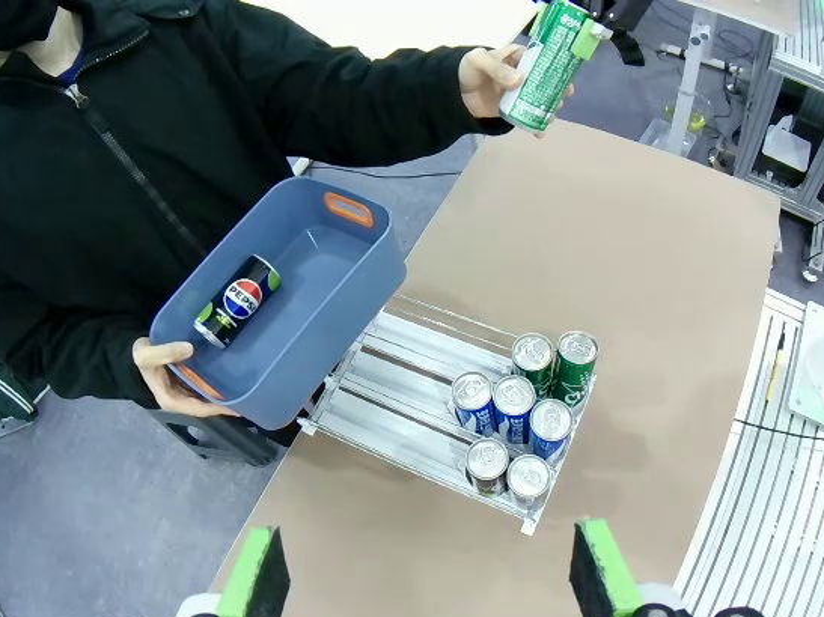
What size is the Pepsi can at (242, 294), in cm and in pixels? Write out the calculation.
Physical span ≈ 11.8 cm
Endpoints: (206, 337), (269, 264)
Span in pixels = sqrt((269 - 206)^2 + (337 - 264)^2) = 96 px
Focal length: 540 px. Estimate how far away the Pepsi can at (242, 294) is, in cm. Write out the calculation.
Distance from the camera = focal length * physical span / span in pixels = 540 * 11.8 / 96 = 66.4 cm
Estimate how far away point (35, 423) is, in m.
2.002
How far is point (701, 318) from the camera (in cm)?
79.6
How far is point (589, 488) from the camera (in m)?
0.723
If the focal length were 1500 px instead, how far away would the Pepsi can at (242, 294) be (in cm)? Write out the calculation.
Distance from the camera = focal length * physical span / span in pixels = 1500 * 11.8 / 96 = 184.4 cm
